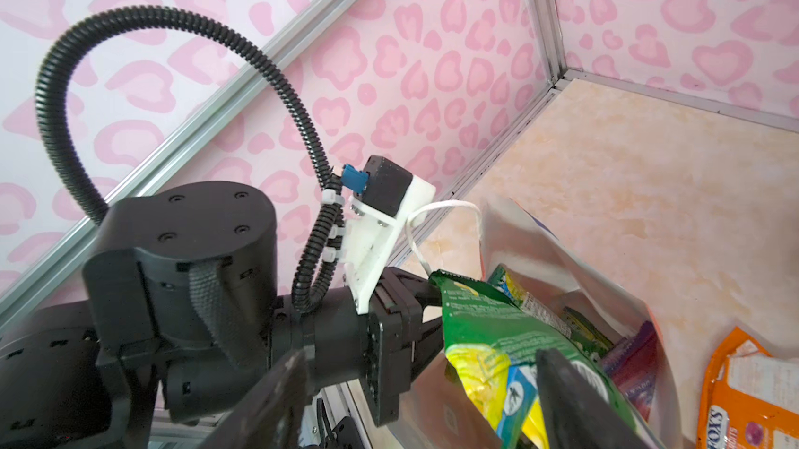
Q1. Say whether I should move up or down, in my camera's view, to point at the orange packet at (785, 414). Answer in a sentence.
A1. For the jaws to point directly at the orange packet at (785, 414), the camera frame direction is down.

Q2. The orange packet at (785, 414) is on the left or the right of the end effector? Answer in a sentence.
A2. To grasp the orange packet at (785, 414), the jaws have to slide right.

Q3. How far past the fingertips, in the pointing direction, is the orange packet at (785, 414) (cm)? Answer in a sentence.
A3. Along the gripper's pointing direction, the orange packet at (785, 414) lies ahead of the fingertips by 10.2 cm.

Q4. Looking at this frame, how far are the fingertips from the green packet at (476, 308) (cm)? Answer in a sentence.
A4. The green packet at (476, 308) lies roughly 10.3 cm from the fingertips.

